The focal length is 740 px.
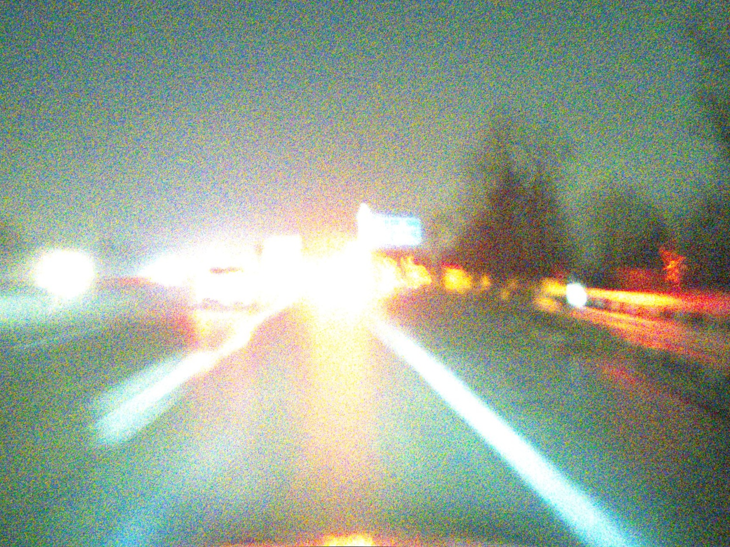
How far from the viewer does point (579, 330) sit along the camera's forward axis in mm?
18996

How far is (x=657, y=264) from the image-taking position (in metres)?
25.4

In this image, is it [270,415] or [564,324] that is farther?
[564,324]

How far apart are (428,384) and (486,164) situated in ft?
123

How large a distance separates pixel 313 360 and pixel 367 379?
2.41m

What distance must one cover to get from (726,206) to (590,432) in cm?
1525

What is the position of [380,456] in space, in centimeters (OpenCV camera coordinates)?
(13, 147, 620)

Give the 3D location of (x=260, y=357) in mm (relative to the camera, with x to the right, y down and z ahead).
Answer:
(-1872, 1434, 13178)

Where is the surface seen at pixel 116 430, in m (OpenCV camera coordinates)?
(-2.41, 1.45, 7.07)

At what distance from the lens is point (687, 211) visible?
24.2 m

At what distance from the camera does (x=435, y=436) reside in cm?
698

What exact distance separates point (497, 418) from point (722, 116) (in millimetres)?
13017

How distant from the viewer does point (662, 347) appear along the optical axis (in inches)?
555

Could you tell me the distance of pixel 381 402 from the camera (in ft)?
28.6

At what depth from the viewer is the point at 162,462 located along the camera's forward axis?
5975mm

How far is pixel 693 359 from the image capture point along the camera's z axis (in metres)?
12.7

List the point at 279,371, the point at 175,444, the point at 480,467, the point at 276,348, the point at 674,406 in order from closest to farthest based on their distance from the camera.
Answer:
the point at 480,467, the point at 175,444, the point at 674,406, the point at 279,371, the point at 276,348

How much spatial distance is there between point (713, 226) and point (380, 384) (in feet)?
47.0

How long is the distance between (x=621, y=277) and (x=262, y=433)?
2601cm

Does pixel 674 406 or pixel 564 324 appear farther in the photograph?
pixel 564 324

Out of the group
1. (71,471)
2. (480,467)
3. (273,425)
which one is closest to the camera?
(71,471)

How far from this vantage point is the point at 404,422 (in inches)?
304

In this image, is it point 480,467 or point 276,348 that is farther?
point 276,348
